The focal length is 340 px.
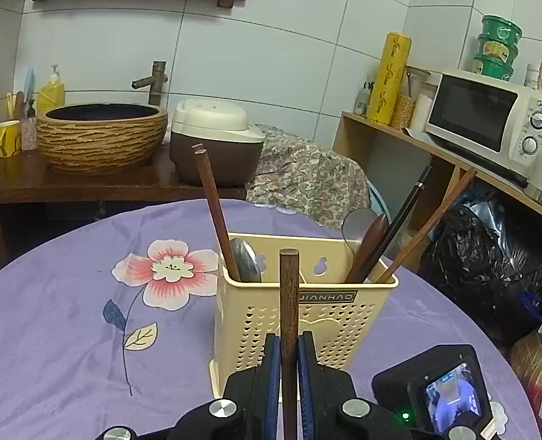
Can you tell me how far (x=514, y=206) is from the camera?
28.14 inches

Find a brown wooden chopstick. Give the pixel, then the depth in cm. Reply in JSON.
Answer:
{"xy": [288, 283], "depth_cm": 10.7}

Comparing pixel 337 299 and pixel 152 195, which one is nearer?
pixel 337 299

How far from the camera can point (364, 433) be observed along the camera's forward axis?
2.42 inches

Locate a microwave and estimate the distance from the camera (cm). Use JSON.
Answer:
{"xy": [489, 116], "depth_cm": 79.7}

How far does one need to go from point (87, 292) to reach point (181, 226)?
0.716 ft

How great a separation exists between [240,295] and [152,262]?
292 millimetres

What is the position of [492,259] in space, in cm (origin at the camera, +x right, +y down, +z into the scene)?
(51.3, 8.0, 67.2)

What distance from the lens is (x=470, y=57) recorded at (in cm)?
96.7

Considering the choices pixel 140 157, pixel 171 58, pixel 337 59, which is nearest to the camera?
pixel 140 157

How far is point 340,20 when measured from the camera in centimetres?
116.2

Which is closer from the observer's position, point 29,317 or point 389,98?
point 29,317

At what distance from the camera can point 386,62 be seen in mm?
1101

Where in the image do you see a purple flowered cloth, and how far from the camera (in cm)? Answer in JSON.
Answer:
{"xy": [54, 339], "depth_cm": 30.7}

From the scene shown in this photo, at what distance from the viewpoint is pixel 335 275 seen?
0.321 metres

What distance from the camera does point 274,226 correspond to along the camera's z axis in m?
0.628

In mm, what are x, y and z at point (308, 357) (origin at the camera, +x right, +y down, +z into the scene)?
(11, 41, 97)

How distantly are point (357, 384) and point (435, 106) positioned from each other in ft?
3.212

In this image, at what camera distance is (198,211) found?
61.4 cm

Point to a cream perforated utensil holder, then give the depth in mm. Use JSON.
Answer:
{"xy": [344, 322], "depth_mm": 266}

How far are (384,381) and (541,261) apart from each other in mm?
728
